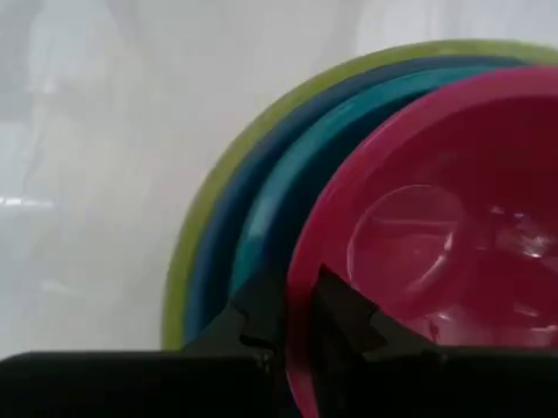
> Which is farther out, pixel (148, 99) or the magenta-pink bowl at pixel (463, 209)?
Probably pixel (148, 99).
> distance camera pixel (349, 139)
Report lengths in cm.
10.6 cm.
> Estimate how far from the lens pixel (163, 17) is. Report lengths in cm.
Maybe 20.0 cm.
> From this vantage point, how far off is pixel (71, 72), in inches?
Somewhere near 7.7 in.
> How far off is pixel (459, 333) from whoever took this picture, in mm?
Roughly 134 mm.
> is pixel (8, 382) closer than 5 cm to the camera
yes
